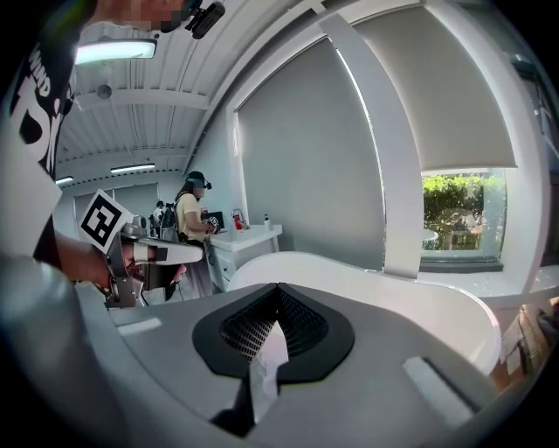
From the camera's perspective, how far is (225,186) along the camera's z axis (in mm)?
1809

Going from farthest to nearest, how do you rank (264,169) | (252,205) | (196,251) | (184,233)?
(252,205), (264,169), (184,233), (196,251)

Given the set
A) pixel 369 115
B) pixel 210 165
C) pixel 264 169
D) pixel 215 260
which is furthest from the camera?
pixel 210 165

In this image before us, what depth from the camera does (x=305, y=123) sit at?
965 mm

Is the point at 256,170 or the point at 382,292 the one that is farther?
the point at 256,170

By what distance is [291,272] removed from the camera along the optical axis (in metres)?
0.883

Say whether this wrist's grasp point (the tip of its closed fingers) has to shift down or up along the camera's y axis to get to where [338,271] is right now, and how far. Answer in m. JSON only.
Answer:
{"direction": "down", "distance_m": 0.272}

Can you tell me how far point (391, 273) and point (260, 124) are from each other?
1.790 metres

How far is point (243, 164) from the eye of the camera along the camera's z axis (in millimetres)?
1643

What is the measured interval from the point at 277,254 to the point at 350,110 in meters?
1.158

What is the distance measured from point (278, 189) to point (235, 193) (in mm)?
675

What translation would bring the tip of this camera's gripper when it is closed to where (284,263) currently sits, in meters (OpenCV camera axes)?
(0.036, 0.243, 0.788)

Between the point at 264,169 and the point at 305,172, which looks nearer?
the point at 305,172

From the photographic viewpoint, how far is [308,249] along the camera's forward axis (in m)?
1.180

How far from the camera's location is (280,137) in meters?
1.163

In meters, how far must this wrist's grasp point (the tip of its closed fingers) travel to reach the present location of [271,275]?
0.775

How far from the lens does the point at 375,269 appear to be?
799 mm

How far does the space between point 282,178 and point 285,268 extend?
0.824 meters

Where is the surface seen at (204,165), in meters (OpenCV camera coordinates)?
(-1.520, -1.119, 2.347)

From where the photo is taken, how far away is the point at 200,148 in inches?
96.06

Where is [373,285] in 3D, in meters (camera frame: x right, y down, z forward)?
(0.542, 0.374, 0.632)

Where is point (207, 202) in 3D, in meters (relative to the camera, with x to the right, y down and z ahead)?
(-1.466, -0.378, 2.460)

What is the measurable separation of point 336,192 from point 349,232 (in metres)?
0.311

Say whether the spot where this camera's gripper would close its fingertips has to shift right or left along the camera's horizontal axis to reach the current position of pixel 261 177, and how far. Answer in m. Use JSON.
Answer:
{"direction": "left", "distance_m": 0.203}

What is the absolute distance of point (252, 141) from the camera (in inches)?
56.71

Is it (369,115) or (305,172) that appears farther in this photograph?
(305,172)

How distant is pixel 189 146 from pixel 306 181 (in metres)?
3.447
